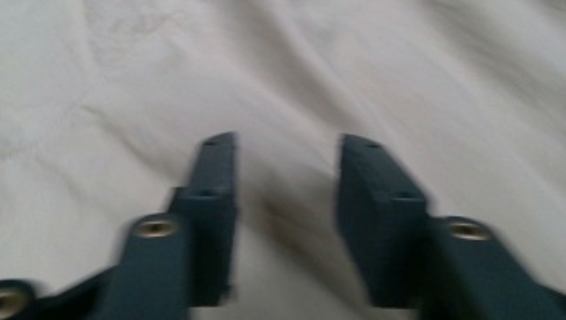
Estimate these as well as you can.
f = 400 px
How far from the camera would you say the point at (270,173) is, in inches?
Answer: 5.9
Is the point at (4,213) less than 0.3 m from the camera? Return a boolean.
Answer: True
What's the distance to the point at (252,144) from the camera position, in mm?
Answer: 155
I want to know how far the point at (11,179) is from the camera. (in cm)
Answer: 14.2
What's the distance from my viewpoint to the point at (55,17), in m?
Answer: 0.181
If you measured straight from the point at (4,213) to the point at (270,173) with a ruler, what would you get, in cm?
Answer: 9.7
